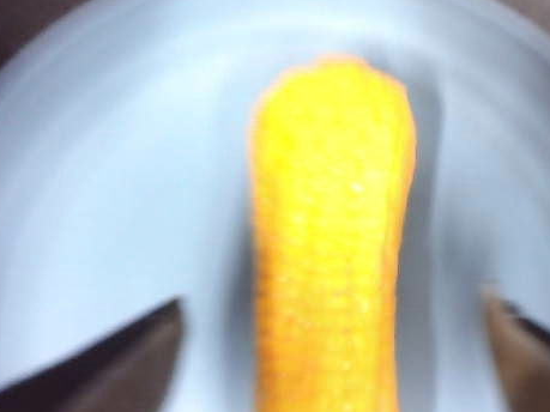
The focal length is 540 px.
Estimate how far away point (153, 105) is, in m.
0.159
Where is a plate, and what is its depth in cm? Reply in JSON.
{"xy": [89, 195], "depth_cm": 16.0}
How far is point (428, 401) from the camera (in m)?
0.105
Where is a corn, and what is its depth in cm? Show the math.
Location: (330, 316)
Endpoints: (257, 276), (396, 276)
Apparent size = 396 - 257 = 139 px
Real size ~ 3.2 cm
Depth = focal length * real size / apparent size = 540 * 3.2 / 139 = 12.4 cm
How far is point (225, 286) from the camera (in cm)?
15.5
